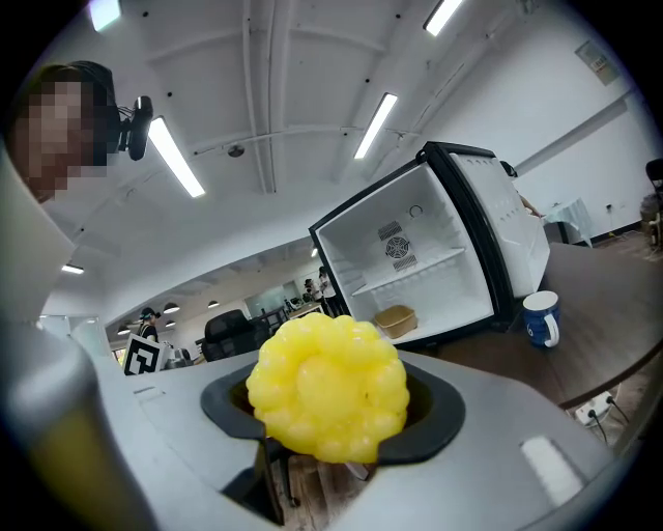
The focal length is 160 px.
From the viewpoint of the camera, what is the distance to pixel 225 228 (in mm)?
2687

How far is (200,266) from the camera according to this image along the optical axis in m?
2.456

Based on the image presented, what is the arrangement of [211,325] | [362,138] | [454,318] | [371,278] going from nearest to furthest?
[454,318] → [371,278] → [211,325] → [362,138]

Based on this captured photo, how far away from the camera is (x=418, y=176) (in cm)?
36.3

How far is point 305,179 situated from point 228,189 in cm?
165.4

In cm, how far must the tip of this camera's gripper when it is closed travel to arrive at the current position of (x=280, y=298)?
433.7

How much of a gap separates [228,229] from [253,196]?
87.5 cm

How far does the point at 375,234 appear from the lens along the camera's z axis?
2.022 ft

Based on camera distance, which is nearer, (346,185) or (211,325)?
(211,325)

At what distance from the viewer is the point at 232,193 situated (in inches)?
106.39

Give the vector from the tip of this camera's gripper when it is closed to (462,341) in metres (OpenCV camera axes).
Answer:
(0.351, 0.145, 0.211)

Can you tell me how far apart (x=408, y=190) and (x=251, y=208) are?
3.261 m

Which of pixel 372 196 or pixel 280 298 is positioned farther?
pixel 280 298

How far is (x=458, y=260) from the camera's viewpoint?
42.4 centimetres

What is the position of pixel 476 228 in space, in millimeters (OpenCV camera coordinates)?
(319, -85, 270)

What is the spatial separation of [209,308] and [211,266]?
190.1cm

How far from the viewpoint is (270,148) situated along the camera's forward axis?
6.809 ft

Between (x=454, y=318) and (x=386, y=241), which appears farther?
(x=386, y=241)

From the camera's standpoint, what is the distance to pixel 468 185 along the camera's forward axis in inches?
10.07

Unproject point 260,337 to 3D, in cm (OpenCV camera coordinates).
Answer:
(-49.5, 49.0, 97.2)

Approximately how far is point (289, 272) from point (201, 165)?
3.297m

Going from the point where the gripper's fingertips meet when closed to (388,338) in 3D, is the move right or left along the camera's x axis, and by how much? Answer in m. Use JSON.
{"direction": "right", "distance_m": 0.184}

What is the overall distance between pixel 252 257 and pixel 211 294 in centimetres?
207.6

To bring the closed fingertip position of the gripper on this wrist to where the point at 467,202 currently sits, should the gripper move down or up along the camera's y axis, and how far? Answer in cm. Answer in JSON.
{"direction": "up", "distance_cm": 19.4}

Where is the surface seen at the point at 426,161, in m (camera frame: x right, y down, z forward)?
(0.240, -0.269, 0.319)

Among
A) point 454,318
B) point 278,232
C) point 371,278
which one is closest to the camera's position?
point 454,318

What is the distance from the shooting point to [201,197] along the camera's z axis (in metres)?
2.332
